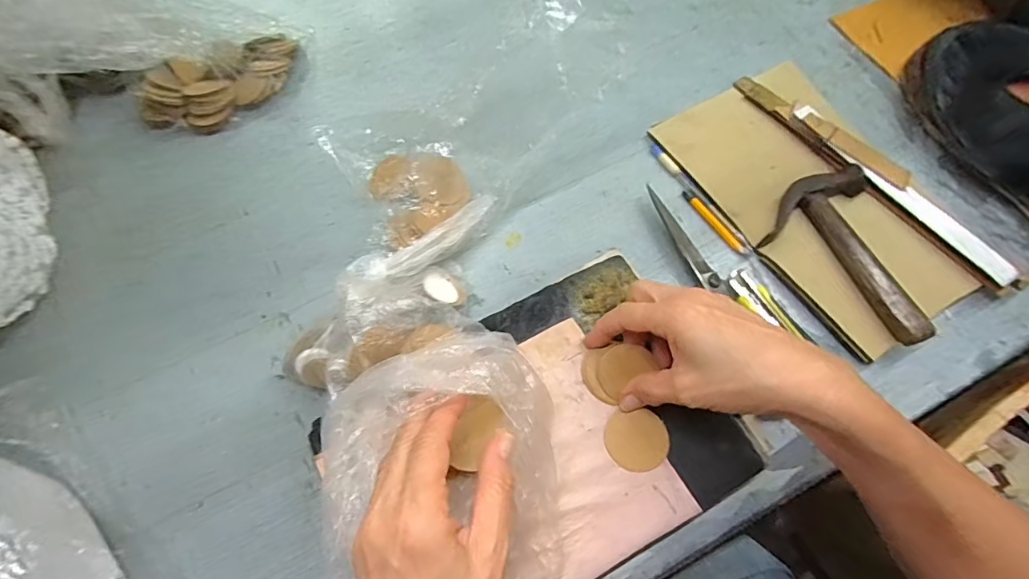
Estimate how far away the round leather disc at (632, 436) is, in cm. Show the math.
Opposite edges: (603, 440), (670, 440)
Actual span across the view ~ 4.9 cm
Apparent span = 670 - 603 = 67 px
Focal length ~ 480 px
Distance from the camera = focal length * actual span / apparent span = 480 * 4.9 / 67 = 35.1 cm
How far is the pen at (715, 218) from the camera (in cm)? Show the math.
Opposite edges: (684, 191), (746, 254)
Actual span across the view ~ 8.7 cm
Apparent span = sqrt((746 - 684)**2 + (254 - 191)**2) = 88 px
Distance from the camera = focal length * actual span / apparent span = 480 * 8.7 / 88 = 47.5 cm
